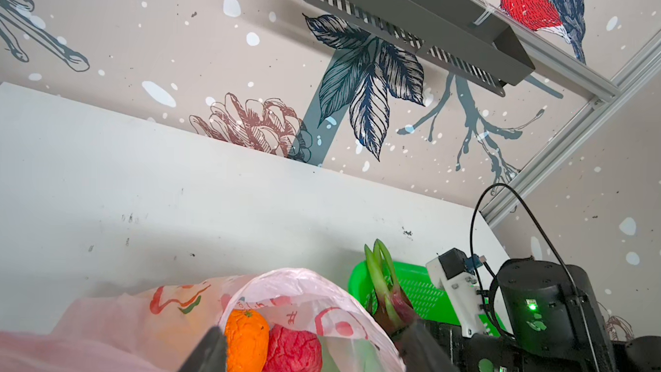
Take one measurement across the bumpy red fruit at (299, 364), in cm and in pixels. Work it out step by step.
Real size ≈ 6.4 cm
Endpoints: (267, 358), (321, 368)
Size in the image = sqrt((321 - 267)^2 + (368 - 358)^2) = 55 px
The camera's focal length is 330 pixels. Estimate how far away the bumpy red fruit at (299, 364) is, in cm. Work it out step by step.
Depth = focal length * real size / size in the image = 330 * 6.4 / 55 = 38.4 cm
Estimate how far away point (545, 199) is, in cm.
86.8
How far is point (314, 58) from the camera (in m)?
0.632
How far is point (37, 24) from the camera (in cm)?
50.8
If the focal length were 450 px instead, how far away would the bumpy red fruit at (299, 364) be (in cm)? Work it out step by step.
Depth = focal length * real size / size in the image = 450 * 6.4 / 55 = 52.4 cm
